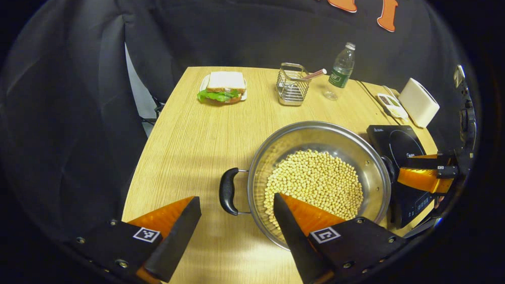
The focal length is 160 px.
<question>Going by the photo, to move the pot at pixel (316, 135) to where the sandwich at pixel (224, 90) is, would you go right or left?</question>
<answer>left</answer>
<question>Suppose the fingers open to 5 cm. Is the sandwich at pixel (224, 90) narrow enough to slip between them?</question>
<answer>Nope.</answer>
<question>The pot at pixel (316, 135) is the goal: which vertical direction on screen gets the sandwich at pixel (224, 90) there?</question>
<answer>down</answer>
